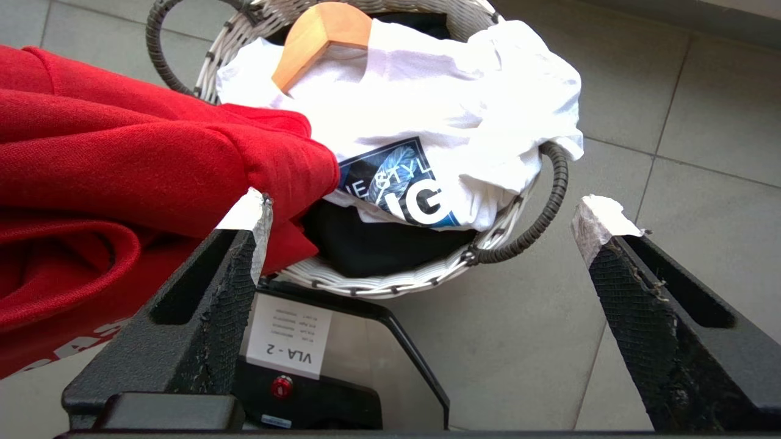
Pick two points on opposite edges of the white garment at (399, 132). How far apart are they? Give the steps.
Real size ≈ 20.5 cm
Opposite edges: (398, 220), (401, 26)
Size in the image = sqrt((401 - 398)^2 + (220 - 26)^2) = 194 px
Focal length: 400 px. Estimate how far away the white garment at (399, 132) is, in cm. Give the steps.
Distance = focal length * real size / size in the image = 400 * 20.5 / 194 = 42.3 cm
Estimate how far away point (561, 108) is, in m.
0.39
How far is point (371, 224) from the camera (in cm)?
44.9
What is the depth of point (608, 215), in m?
0.10
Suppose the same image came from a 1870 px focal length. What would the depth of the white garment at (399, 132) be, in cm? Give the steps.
Distance = focal length * real size / size in the image = 1870 * 20.5 / 194 = 197.6 cm
